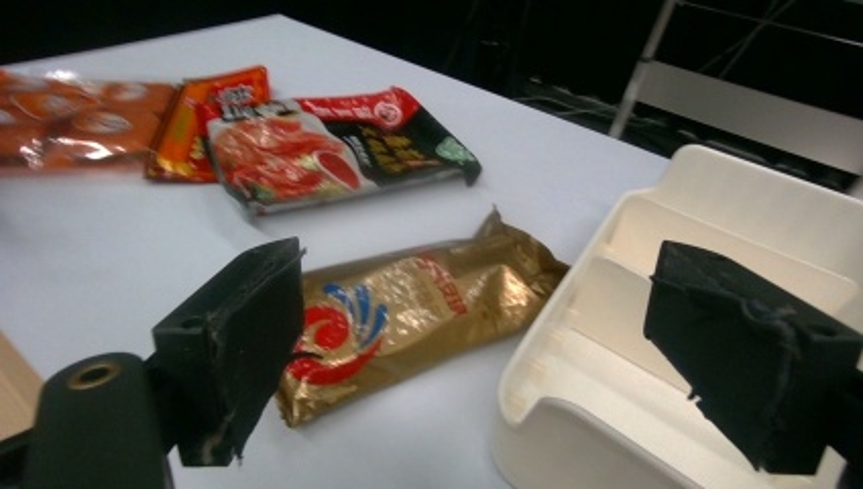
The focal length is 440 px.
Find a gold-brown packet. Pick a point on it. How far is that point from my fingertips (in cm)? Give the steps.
Where the fingertips would meet: at (465, 270), depth ~ 11.2 cm
Gold-brown packet: at (408, 306), depth ~ 24.2 cm
Forward = object depth - fingertip depth = 24.2 - 11.2 = 13.0 cm
Right of the fingertips ~ -2.1 cm
Down from the fingertips ~ 2.8 cm
Distance = sqrt(forward**2 + right**2 + down**2) = sqrt(13.0**2 + (-2.1)**2 + 2.8**2) = 13.5 cm
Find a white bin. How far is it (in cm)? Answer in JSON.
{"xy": [601, 426], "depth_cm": 13.4}
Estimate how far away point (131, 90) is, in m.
0.409
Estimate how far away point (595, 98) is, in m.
2.199
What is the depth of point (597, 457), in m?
0.144
